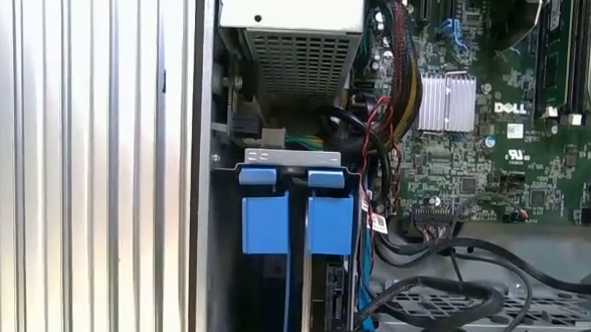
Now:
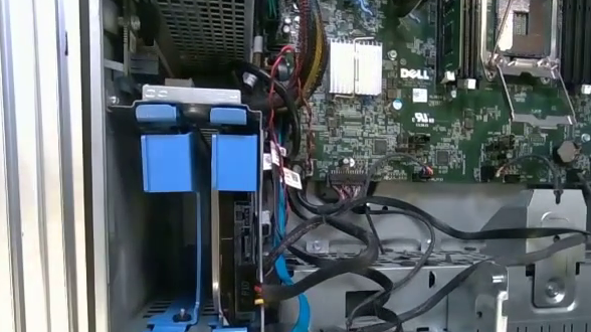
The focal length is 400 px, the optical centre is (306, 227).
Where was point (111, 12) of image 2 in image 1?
[217, 75]
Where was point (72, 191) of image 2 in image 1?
[163, 222]
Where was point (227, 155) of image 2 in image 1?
[323, 218]
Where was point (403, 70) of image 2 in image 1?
[497, 105]
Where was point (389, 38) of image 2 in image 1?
[483, 71]
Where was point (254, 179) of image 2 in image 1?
[349, 243]
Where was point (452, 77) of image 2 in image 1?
[554, 113]
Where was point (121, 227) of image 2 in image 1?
[215, 279]
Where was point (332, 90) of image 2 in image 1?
[420, 126]
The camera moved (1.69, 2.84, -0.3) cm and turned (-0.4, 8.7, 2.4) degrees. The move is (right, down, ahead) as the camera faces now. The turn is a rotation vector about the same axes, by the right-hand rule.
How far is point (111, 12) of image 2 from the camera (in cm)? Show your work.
Same point in image 1: (217, 75)
Lens distortion: small
Corrected for the turn = (217, 75) rotated by (0.4, -8.7, -2.4) degrees = (143, 70)
Disparity in y = 70 - 12 = 58 px
Pixels from centre = 70 - 227 = -157 px
Depth = (focal length * move down - pixels from centre * move ahead) / disparity = (400 * 2.84 - (-157) * (-0.3)) / 58 = (1136 - 47.1) / 58 = 1088.9 / 58 = 18.8 cm
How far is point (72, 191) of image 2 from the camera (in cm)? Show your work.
Same point in image 1: (163, 222)
Lens distortion: small
Corrected for the turn = (163, 222) rotated by (0.4, -8.7, -2.4) degrees = (90, 227)
Disparity in y = 227 - 191 = 36 px
Pixels from centre = 227 - 227 = 0 px
Depth = (focal length * move down - pixels from centre * move ahead) / disparity = (400 * 2.84 - 0 * (-0.3)) / 36 = (1136 - 0) / 36 = 1136 / 36 = 31.6 cm
